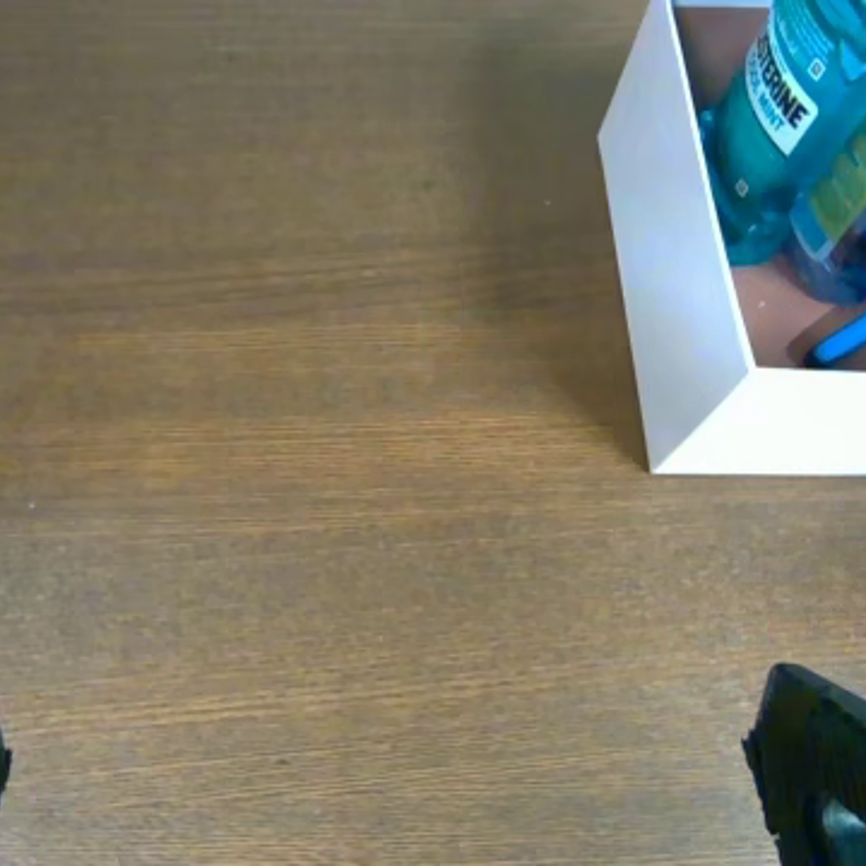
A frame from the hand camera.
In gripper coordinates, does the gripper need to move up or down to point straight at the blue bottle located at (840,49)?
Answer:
Up
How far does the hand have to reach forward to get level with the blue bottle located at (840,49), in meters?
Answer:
0.230 meters
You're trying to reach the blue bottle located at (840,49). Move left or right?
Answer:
Right
